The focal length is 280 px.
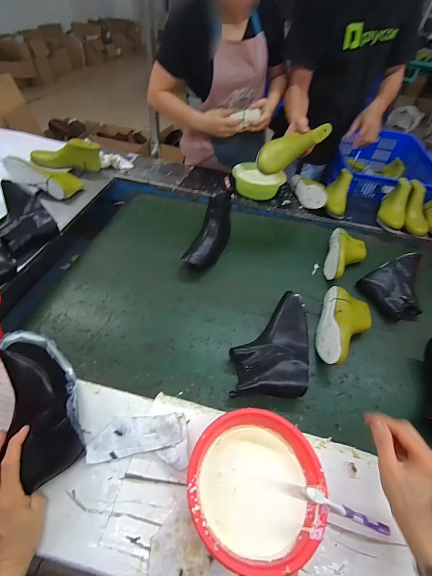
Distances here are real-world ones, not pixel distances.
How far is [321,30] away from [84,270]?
3.471ft

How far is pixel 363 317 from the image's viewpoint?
0.681 meters

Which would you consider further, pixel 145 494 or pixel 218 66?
pixel 218 66

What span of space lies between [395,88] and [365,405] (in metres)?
1.144

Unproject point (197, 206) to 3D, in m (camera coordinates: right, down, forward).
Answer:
(-0.072, -0.310, 1.078)

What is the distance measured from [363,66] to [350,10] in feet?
0.645

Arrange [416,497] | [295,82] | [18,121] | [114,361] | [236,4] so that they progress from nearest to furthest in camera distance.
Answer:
[416,497] → [114,361] → [236,4] → [295,82] → [18,121]

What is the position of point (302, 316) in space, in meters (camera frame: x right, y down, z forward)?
(0.204, 0.068, 0.667)

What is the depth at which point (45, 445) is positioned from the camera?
412mm

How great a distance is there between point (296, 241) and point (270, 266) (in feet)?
0.488

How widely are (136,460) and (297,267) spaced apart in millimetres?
658

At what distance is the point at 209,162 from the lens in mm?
1164

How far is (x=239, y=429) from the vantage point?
1.548 feet

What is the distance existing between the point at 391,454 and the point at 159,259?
2.256 feet

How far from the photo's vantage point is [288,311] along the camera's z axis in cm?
68.2

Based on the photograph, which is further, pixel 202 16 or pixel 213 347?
pixel 202 16

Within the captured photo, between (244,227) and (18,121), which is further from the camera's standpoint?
(18,121)

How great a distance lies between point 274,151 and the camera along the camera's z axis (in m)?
0.765

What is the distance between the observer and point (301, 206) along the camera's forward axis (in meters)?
1.046

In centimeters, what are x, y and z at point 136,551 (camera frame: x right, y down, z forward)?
(-11.1, 36.8, 39.6)

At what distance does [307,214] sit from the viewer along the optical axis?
3.379 feet

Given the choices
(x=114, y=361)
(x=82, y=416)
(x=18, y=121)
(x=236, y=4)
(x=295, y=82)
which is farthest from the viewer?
(x=18, y=121)

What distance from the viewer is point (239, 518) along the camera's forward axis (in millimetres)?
398
